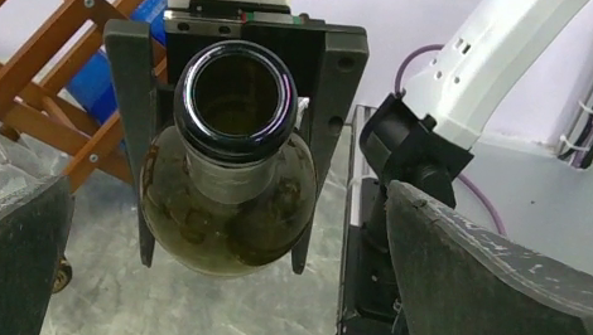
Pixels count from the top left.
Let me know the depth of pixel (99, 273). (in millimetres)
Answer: About 465 mm
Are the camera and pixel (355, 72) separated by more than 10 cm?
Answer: Yep
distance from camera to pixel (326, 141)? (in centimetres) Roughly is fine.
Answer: About 28 cm
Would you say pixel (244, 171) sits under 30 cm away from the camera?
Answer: Yep
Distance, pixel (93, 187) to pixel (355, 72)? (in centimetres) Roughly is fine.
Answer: About 39 cm
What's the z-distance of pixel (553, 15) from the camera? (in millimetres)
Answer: About 418 mm
